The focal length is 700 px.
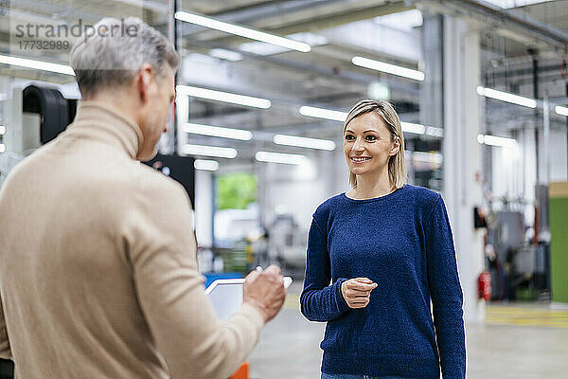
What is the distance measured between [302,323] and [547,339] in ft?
11.3

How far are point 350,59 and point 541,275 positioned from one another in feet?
16.2

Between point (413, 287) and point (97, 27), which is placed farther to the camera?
point (413, 287)

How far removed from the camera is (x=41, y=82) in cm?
376

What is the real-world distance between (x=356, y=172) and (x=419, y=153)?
21.4ft

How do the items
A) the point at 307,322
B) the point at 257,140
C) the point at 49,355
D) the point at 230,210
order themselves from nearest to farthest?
the point at 49,355, the point at 307,322, the point at 257,140, the point at 230,210

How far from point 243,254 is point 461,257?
10.2 meters

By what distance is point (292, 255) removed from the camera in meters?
17.6

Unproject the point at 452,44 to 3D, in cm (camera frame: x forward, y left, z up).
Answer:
(843, -202, 174)

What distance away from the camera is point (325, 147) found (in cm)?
1836

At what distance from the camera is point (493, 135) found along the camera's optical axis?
7.31 meters

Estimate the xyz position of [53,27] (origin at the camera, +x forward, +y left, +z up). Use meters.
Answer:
(3.60, 1.18, 0.83)

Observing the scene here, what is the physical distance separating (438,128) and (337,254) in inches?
265

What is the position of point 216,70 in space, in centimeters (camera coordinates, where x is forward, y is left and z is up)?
(1343, 129, 227)

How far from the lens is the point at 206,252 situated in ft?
63.9

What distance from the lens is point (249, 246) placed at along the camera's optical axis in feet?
58.6

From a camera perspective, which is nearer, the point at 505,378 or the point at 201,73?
the point at 505,378

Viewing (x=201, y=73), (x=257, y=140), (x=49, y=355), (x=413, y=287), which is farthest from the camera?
(x=257, y=140)

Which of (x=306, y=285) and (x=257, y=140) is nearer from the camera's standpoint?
(x=306, y=285)

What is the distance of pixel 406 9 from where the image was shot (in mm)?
7941

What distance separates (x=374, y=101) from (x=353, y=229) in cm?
39

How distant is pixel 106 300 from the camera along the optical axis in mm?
1015

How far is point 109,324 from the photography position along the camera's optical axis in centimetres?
102
